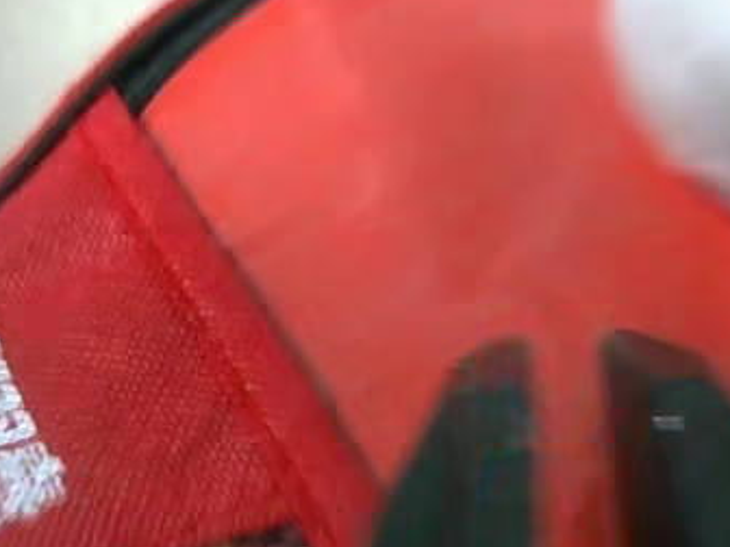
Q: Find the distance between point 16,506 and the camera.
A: The camera is 12.7 cm from point 16,506.
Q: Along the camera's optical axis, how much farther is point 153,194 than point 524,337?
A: Just about 2.5 cm.
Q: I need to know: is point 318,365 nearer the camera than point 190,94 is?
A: yes
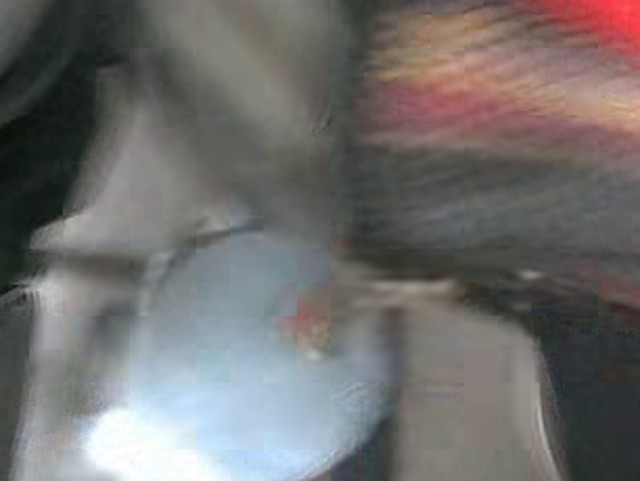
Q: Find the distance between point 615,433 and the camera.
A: The camera is 8.9 cm from point 615,433.
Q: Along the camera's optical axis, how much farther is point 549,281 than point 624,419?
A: Just about 10.7 cm.
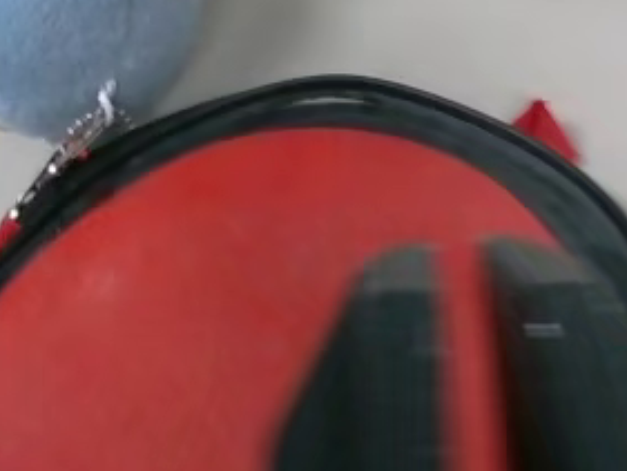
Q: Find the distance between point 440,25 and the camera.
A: The camera is 26.5 cm from point 440,25.
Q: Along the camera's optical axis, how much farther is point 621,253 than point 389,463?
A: Just about 14.0 cm.
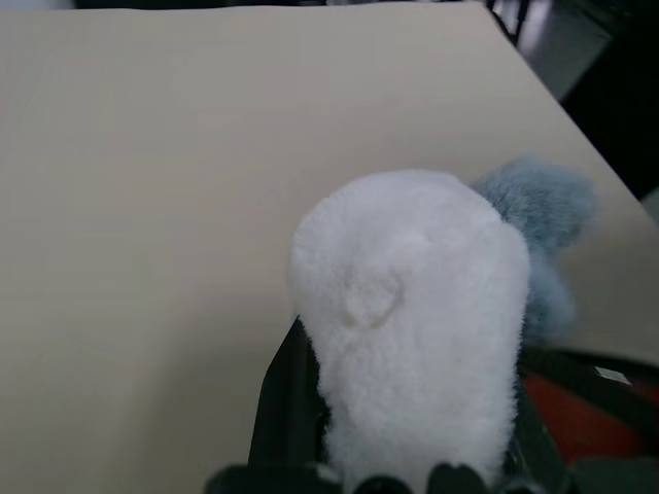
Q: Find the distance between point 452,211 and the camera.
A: The camera is 6.6 cm from point 452,211.
